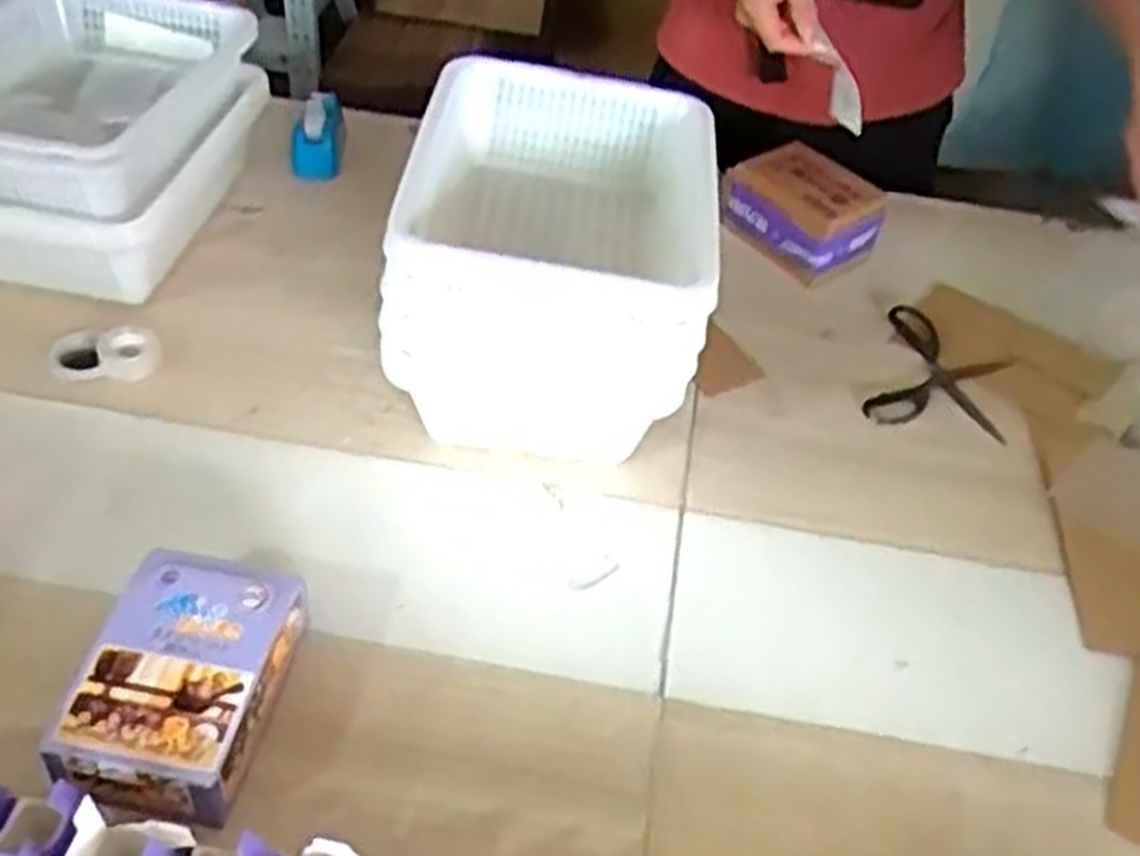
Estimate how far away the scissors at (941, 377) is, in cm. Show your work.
Edges: (862, 413), (1004, 437)
Real span across the view ≈ 15.0 cm
Apparent span = sqrt((1004 - 862)^2 + (437 - 413)^2) = 144 px
Focal length ≈ 1130 px
Depth = focal length * real span / apparent span = 1130 * 15.0 / 144 = 117.7 cm
